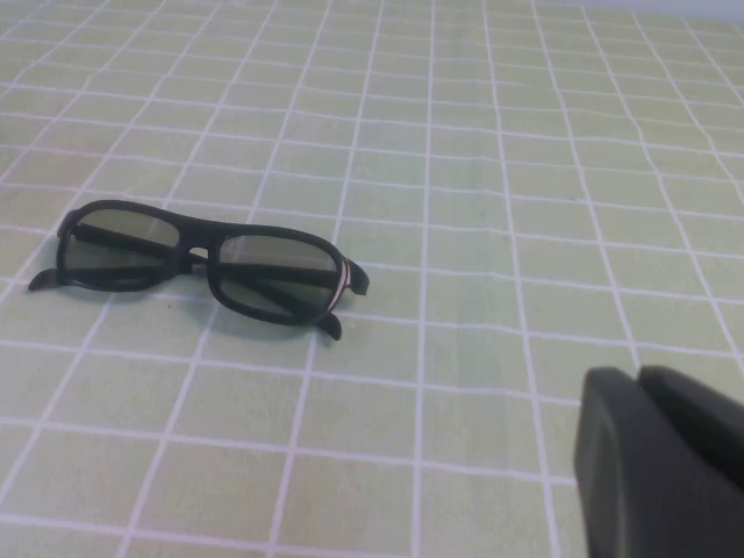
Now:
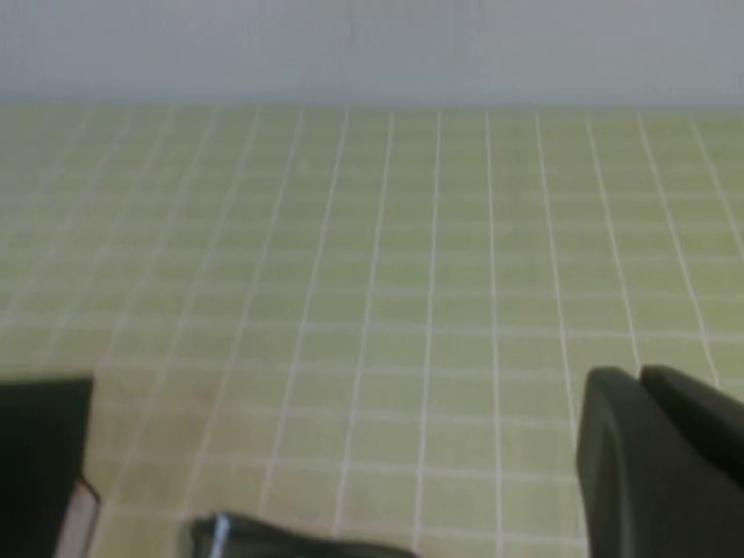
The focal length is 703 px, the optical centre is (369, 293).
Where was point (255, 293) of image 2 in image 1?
[164, 81]
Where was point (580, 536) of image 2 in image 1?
[505, 260]
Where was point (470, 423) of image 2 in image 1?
[391, 179]
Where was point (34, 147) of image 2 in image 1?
out of view
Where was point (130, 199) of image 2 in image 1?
[40, 17]
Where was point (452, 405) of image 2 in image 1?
[373, 166]
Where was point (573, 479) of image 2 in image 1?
[500, 222]
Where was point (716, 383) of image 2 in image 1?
[652, 171]
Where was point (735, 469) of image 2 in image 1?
on the gripper
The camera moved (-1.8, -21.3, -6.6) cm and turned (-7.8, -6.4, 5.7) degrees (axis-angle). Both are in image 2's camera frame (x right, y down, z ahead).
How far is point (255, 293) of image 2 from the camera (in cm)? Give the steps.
Match in image 1: (164, 81)
Lens distortion: small
Without the rotation = (164, 81) rotated by (7.8, 6.4, -5.7) degrees = (214, -2)
Shift in y = -2 - 293 = -295 px
Pixels from centre = -2 - 293 = -295 px
Depth = (focal length * move down - pixels from centre * move ahead) / shift = (703 * (-21.3) - (-295) * (-6.6)) / (-295) = (-14973.9 - 1947) / (-295) = -16920.9 / (-295) = 57.4 cm
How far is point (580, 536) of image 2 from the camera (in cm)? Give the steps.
Match in image 1: (505, 260)
Lens distortion: small
Without the rotation = (505, 260) rotated by (7.8, 6.4, -5.7) degrees = (583, 142)
Shift in y = 142 - 536 = -394 px
Pixels from centre = 142 - 293 = -151 px
Depth = (focal length * move down - pixels from centre * move ahead) / shift = (703 * (-21.3) - (-151) * (-6.6)) / (-394) = (-14973.9 - 996.6) / (-394) = -15970.5 / (-394) = 40.5 cm
